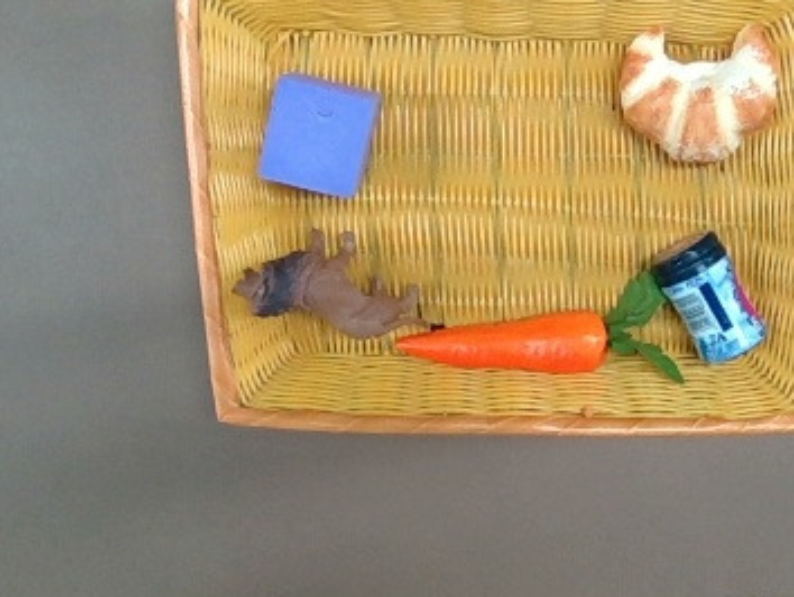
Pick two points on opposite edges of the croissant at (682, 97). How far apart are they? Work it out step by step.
True size ≈ 9.7 cm
Edges: (619, 102), (776, 91)
Size in pixels = √((776 - 619)² + (102 - 91)²) = 157 px
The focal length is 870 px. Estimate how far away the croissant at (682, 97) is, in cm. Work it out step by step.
Depth = focal length × true size / size in pixels = 870 × 9.7 / 157 = 53.8 cm
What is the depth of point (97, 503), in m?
0.624
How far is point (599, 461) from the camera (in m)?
0.620
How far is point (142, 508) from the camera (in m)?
0.624
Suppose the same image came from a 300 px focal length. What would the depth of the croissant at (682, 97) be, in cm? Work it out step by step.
Depth = focal length × true size / size in pixels = 300 × 9.7 / 157 = 18.5 cm
